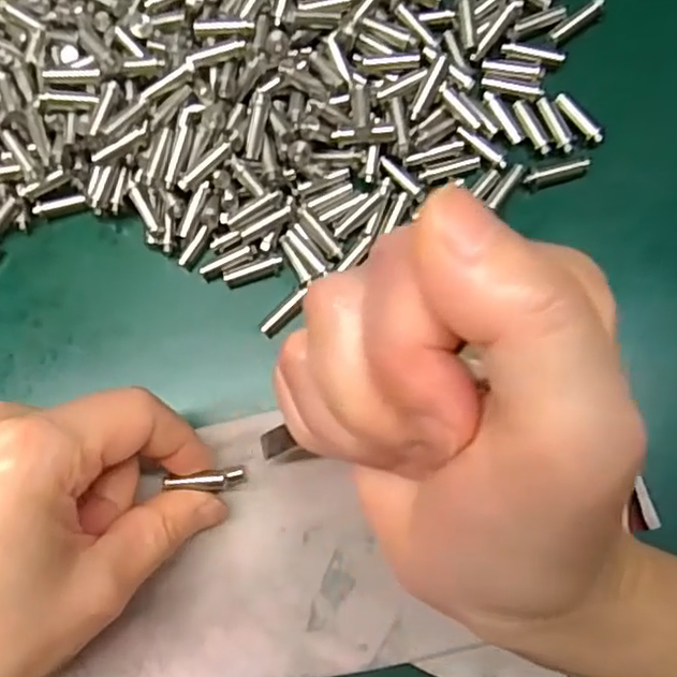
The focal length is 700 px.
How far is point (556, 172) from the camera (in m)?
0.228
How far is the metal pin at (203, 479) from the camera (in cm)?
22.5
